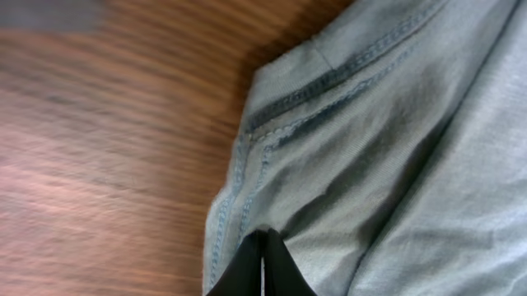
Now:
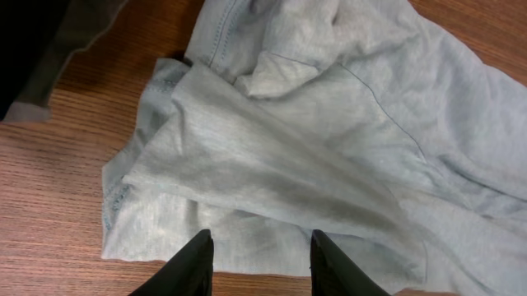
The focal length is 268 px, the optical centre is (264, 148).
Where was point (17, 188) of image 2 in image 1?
[12, 168]
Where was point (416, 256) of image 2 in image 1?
out of view
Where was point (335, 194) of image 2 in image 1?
out of view
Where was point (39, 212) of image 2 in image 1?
[57, 212]
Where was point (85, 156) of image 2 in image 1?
[141, 120]
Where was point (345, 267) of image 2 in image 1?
on the gripper
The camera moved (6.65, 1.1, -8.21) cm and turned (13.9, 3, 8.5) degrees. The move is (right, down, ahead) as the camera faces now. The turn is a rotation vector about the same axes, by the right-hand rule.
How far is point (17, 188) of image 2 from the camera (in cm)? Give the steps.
Match in image 1: (12, 168)
Lens distortion: small
With the camera's turn undone = (12, 168) rotated by (-13.9, -3, -8.5) degrees = (-24, 283)
Shift in y = 283 - 188 = 95 px
Pixels from centre = 283 - 148 = 135 px
Depth = (focal length * move down - pixels from centre * move ahead) / shift = (268 * 1.1 - 135 * (-8.21)) / 95 = (294.8 - (-1108.35)) / 95 = 1403.15 / 95 = 14.8 cm
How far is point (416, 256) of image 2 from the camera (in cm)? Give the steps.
Match in image 1: out of view, so can't triangulate
Depth by eye ≈ 19.8 cm
